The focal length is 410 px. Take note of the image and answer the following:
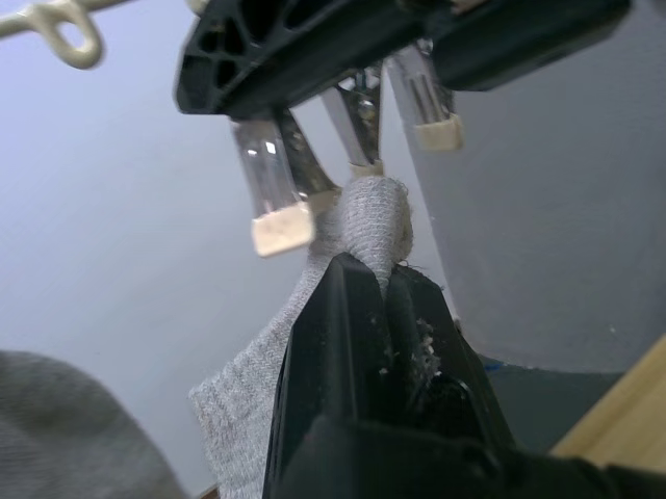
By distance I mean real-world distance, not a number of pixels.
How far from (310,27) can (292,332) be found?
54 mm

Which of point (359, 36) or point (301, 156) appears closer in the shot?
point (359, 36)

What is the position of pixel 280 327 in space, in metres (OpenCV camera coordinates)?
(-0.014, 0.021, 0.111)

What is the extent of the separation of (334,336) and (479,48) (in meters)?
0.055

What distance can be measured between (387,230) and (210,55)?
0.054 meters

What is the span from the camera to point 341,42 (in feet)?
0.241

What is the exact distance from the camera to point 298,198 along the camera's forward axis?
11.2cm

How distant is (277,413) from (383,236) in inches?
1.74

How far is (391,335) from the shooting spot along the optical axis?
72mm

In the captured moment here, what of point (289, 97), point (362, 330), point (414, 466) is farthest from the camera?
point (289, 97)

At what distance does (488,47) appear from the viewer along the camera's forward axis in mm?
69

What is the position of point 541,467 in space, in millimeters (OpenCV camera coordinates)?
(25, 26, 48)

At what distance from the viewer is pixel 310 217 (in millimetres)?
110

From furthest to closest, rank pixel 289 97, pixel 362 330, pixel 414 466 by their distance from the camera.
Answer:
pixel 289 97 > pixel 362 330 > pixel 414 466

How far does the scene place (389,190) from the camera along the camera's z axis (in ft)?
0.334

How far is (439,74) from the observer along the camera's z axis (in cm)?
7.3

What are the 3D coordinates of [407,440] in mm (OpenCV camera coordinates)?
(9, 22, 47)

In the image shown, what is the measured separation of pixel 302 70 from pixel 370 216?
0.035 metres

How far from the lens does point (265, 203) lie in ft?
0.372

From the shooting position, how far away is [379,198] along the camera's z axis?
100 mm

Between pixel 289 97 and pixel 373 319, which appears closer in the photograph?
pixel 373 319
